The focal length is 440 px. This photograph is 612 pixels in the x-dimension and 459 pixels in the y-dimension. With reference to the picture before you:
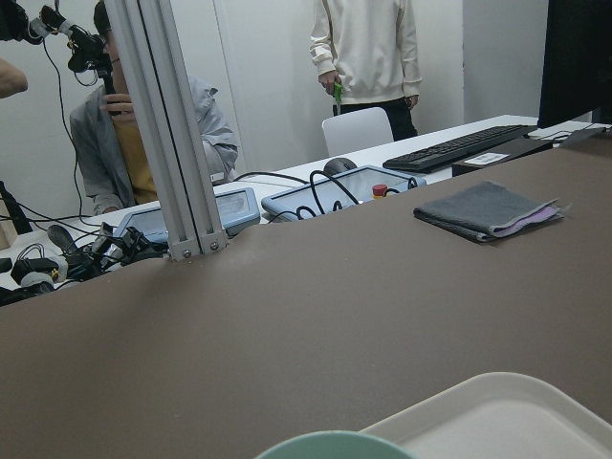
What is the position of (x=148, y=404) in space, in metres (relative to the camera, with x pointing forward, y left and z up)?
(0.313, 0.111, -0.121)

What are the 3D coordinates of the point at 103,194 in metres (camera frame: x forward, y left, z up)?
(1.441, 0.657, 0.122)

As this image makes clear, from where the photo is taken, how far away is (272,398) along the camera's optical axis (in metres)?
0.30

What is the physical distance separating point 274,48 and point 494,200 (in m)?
2.16

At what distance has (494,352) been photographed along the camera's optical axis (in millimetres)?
312

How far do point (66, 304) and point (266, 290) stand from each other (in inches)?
8.58

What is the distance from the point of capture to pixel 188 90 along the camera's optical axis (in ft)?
1.58

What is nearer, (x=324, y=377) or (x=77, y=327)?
(x=324, y=377)

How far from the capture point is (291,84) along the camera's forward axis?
252.0 centimetres

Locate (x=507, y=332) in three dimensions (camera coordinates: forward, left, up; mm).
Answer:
(329, -149, -74)

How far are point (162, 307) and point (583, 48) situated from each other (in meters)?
0.81

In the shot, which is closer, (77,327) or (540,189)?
(77,327)

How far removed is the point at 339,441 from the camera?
8.00 inches

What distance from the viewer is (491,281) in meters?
0.40

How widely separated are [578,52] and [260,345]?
0.76 meters

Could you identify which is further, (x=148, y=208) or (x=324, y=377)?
(x=148, y=208)

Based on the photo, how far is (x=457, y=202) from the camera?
552 millimetres

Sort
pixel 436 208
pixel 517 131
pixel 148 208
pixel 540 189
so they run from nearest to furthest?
1. pixel 436 208
2. pixel 540 189
3. pixel 148 208
4. pixel 517 131

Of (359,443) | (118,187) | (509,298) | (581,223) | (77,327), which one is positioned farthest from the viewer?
(118,187)

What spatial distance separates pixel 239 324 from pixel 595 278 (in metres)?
0.31

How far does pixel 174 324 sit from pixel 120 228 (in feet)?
1.98

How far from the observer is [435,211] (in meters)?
0.53

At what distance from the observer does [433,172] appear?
1.06 meters
